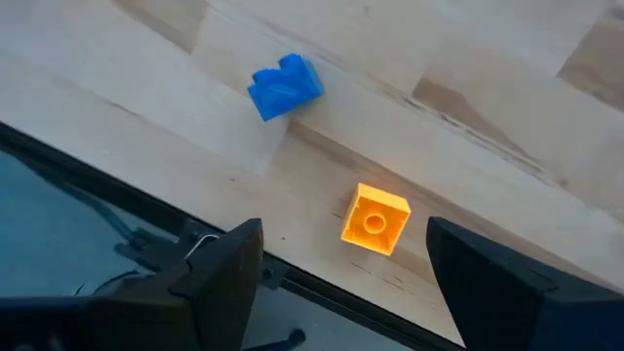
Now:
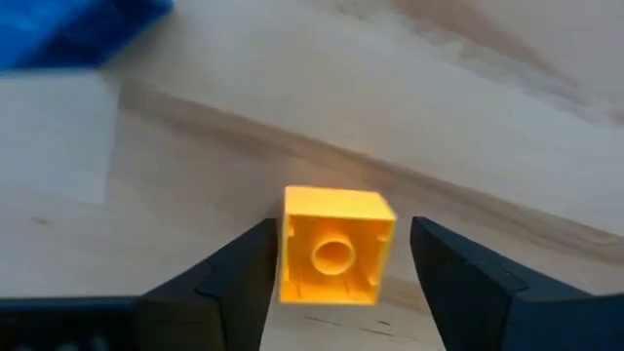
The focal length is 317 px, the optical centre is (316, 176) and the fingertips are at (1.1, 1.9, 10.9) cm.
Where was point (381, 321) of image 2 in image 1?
[396, 277]
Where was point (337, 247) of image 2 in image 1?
[378, 219]
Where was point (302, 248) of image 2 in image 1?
[360, 214]
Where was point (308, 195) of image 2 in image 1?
[369, 189]
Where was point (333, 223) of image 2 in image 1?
[379, 206]
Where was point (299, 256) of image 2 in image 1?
[358, 219]
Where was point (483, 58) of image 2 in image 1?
[478, 138]
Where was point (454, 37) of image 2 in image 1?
[463, 125]
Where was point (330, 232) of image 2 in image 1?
[376, 210]
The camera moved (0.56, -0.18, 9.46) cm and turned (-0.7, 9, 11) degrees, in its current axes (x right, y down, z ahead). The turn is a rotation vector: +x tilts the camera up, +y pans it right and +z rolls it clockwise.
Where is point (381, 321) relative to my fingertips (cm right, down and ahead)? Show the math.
In image 1: (396, 277)
Lens distortion: small
Corrected for the turn = (396, 277) rotated by (0.7, -9, -11) degrees = (361, 258)
Shift in y = 258 - 321 = -63 px
Pixels from centre = 258 - 176 = 82 px
Depth = (focal length × move down - pixels from centre × move ahead) / shift = (317 × (-0.18) - 82 × 9.46) / (-63) = (-57.06 - 775.72) / (-63) = -832.78 / (-63) = 13.2 cm
Right of the camera = (x - centre x) × depth / focal length = (381 - 316) × 13.2 / 317 = 2.7 cm
Down from the camera = (y - centre y) × depth / focal length = (321 - 176) × 13.2 / 317 = 6.0 cm
From the fingertips = (right, down, depth) - fingertips = (2.7, 6.0, 13.2) - (1.1, 1.9, 10.9) = (1.6, 4.1, 2.3) cm
Would closing now pinch that exact spot? no
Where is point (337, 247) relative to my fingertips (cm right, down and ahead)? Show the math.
In image 1: (378, 219)
Lens distortion: small
Corrected for the turn = (378, 219) rotated by (0.7, -9, -11) degrees = (334, 207)
Shift in y = 207 - 247 = -40 px
Pixels from centre = 207 - 176 = 31 px
Depth = (focal length × move down - pixels from centre × move ahead) / shift = (317 × (-0.18) - 31 × 9.46) / (-40) = (-57.06 - 293.26) / (-40) = -350.32 / (-40) = 8.8 cm
Right of the camera = (x - centre x) × depth / focal length = (337 - 316) × 8.8 / 317 = 0.6 cm
Down from the camera = (y - centre y) × depth / focal length = (247 - 176) × 8.8 / 317 = 2.0 cm
From the fingertips = (right, down, depth) - fingertips = (0.6, 2.0, 8.8) - (1.1, 1.9, 10.9) = (-0.5, 0.1, -2.1) cm
Would closing now pinch that exact spot? yes
